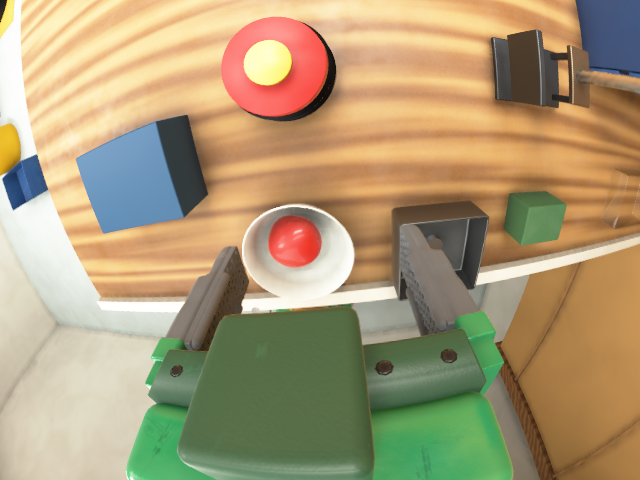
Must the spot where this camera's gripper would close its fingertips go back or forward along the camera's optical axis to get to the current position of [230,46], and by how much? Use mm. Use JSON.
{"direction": "forward", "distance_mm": 30}

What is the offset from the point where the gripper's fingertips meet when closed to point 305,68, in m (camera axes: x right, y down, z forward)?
(-0.012, -0.155, 0.038)

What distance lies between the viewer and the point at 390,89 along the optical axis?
0.945 feet

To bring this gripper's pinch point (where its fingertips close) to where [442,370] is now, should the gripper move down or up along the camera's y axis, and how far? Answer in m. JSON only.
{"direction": "down", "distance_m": 0.024}

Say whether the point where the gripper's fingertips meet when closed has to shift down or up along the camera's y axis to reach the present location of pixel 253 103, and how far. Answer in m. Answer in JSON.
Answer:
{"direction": "up", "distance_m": 0.132}

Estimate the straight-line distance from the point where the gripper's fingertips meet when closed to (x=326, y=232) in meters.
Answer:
0.23

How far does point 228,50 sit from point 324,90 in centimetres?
10.1

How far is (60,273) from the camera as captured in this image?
166.9 cm

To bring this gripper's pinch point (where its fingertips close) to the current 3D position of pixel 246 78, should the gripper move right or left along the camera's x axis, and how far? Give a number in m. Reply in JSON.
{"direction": "left", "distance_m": 0.064}

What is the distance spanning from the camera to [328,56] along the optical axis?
0.22 metres

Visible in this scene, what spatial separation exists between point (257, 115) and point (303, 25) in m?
0.10

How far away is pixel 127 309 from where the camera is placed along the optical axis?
0.47 meters

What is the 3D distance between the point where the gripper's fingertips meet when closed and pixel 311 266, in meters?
0.26

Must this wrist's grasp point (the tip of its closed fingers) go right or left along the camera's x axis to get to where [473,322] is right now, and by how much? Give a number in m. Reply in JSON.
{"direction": "right", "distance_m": 0.052}

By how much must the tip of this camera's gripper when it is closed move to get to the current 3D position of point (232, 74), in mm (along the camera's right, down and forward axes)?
(-78, -157, 41)

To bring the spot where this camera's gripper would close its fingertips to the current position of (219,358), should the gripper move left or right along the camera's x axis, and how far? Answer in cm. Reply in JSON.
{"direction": "left", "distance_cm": 1.9}

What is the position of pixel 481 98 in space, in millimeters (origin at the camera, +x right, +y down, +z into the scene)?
(218, -191, 282)

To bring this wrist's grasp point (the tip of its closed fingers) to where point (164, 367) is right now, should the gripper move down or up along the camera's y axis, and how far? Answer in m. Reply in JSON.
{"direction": "down", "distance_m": 0.031}

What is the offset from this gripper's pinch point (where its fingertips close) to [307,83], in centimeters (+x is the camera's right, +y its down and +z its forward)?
(-1.1, -14.5, 4.7)
